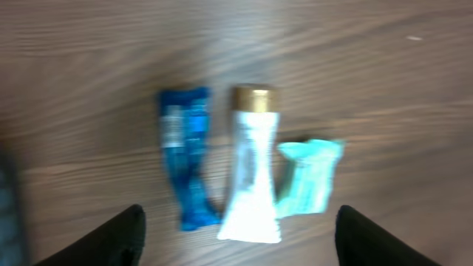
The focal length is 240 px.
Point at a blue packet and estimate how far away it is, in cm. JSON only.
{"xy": [185, 117], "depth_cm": 26.9}
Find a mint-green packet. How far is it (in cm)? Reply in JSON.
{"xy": [312, 156], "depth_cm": 29.1}
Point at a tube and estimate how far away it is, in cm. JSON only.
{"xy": [250, 225], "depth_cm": 32.0}
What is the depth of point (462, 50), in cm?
32.2
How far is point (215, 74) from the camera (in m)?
0.29
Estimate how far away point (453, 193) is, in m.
0.39
